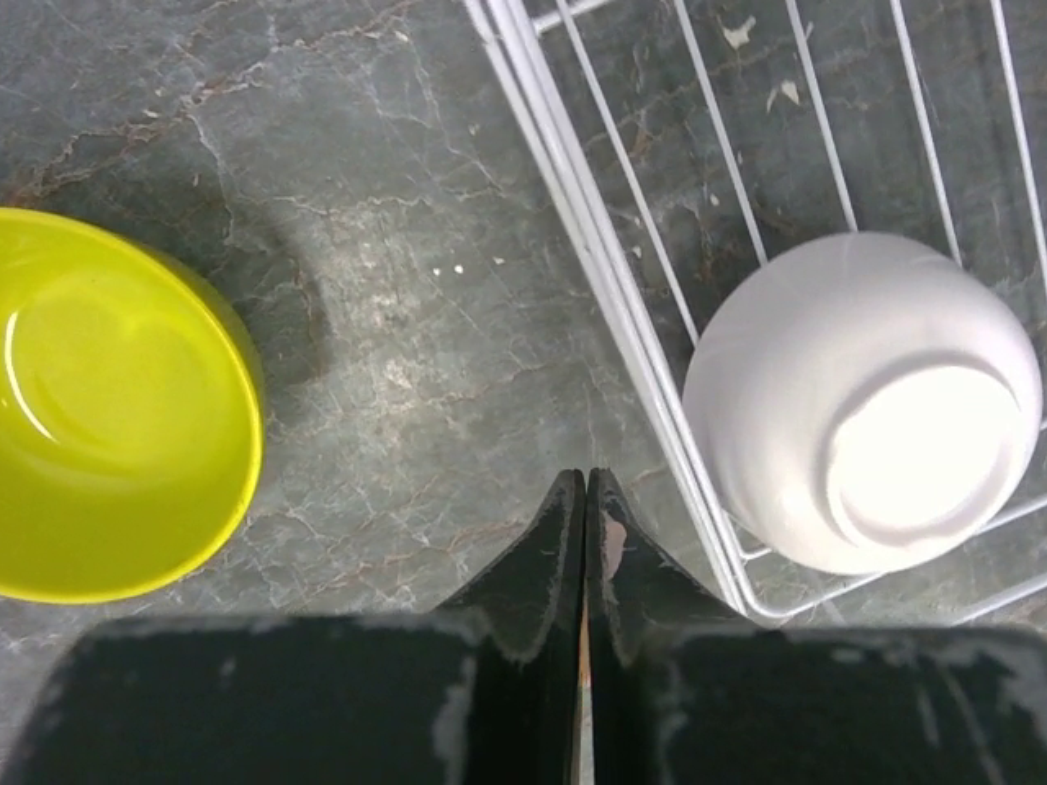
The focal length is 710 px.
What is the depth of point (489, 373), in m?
0.25
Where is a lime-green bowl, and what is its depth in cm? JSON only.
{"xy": [76, 391], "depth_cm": 22.7}
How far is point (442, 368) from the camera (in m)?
0.25
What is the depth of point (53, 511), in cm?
22.3
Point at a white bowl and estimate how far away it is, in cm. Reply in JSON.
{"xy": [866, 376], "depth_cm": 18.4}
